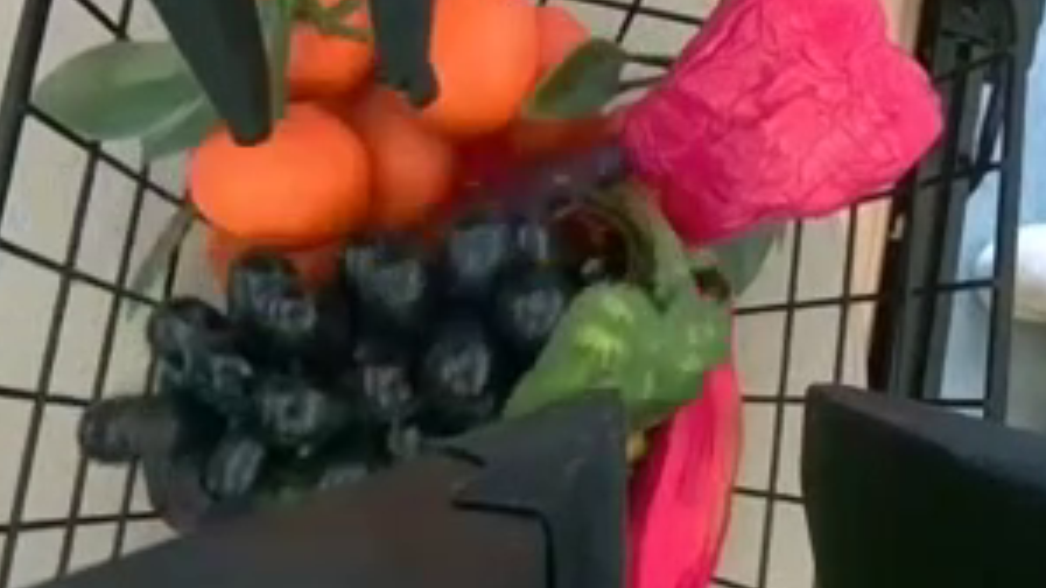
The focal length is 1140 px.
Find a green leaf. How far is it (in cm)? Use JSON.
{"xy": [120, 85], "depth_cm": 26.0}
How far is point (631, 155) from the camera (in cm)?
28.1
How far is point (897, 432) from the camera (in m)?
0.086
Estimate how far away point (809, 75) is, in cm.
25.9
